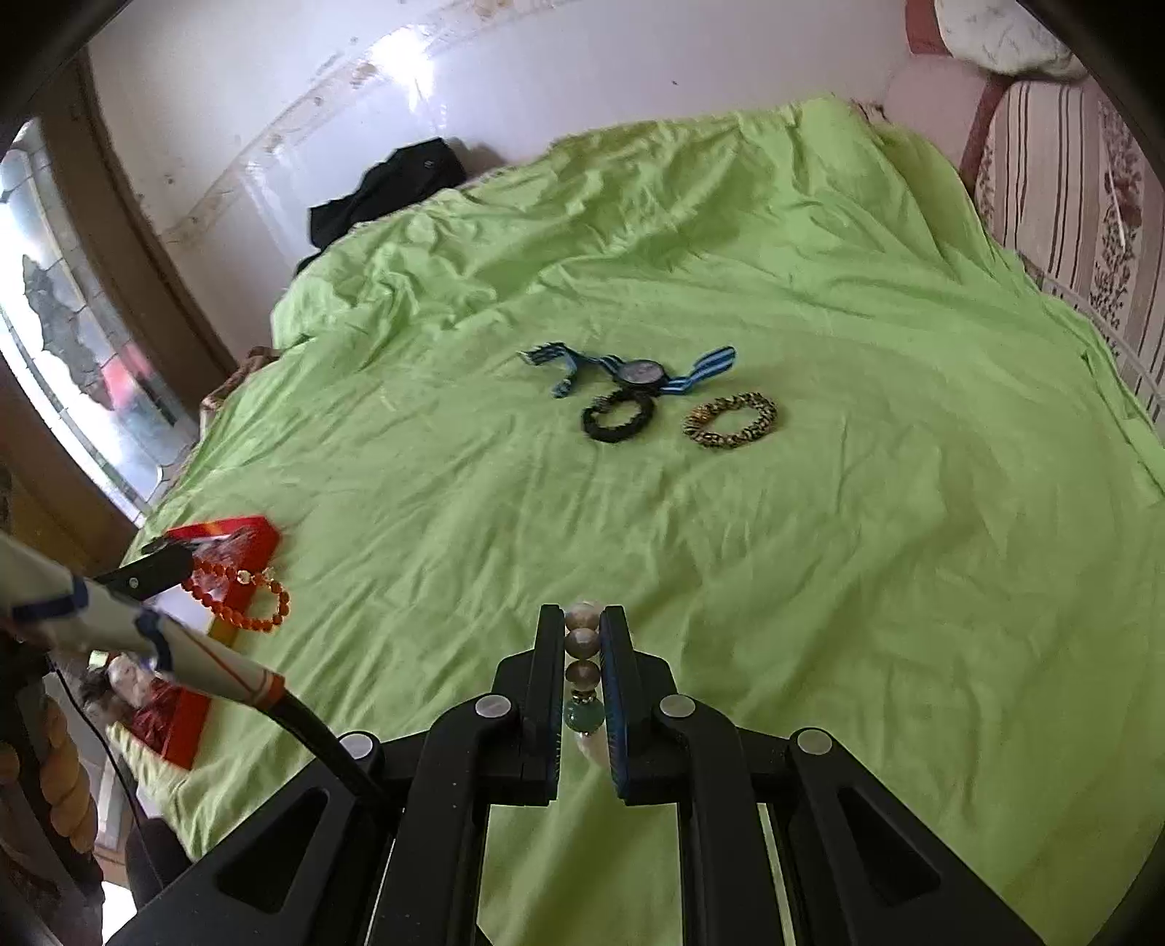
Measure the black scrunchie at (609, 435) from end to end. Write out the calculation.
Real size ≈ 5.9 cm
Opposite edges: (583, 431), (653, 400)
Size in pixels = √((653 - 583)² + (431 - 400)²) = 77 px
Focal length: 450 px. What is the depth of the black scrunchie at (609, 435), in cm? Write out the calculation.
Depth = focal length × real size / size in pixels = 450 × 5.9 / 77 = 34.5 cm
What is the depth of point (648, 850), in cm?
13.7
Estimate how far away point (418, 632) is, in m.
0.256
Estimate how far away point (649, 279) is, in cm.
44.9
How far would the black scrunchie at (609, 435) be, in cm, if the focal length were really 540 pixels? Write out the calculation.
Depth = focal length × real size / size in pixels = 540 × 5.9 / 77 = 41.4 cm
